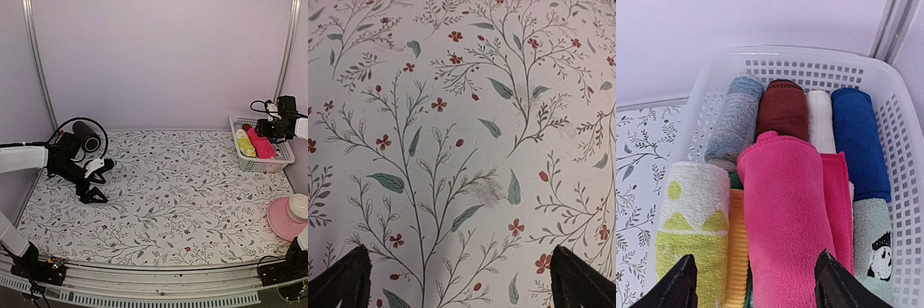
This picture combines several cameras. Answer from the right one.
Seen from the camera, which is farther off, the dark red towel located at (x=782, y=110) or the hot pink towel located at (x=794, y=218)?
the dark red towel

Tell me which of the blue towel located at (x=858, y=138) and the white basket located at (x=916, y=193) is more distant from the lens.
the blue towel

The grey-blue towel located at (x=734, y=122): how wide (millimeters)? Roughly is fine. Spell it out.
forty-eight millimetres

